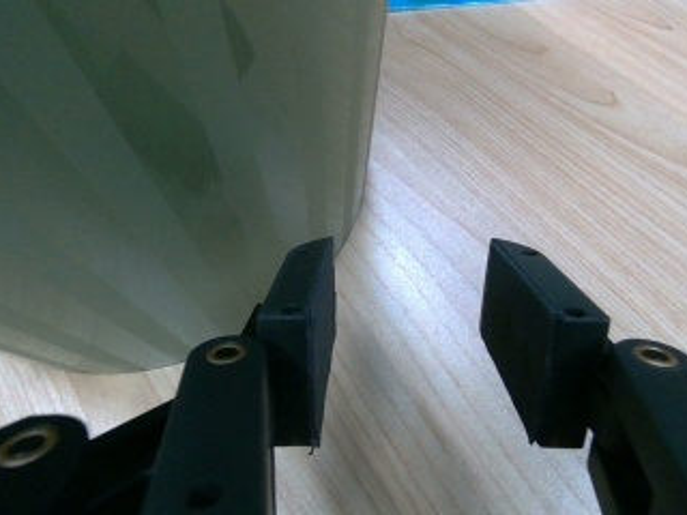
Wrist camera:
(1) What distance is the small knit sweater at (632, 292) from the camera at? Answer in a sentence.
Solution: I can't find the small knit sweater in this picture.
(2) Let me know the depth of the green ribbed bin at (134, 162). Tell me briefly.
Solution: Looks like 0.079 meters.
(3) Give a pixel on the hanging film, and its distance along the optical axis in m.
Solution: I don't see the hanging film anywhere in the frame.
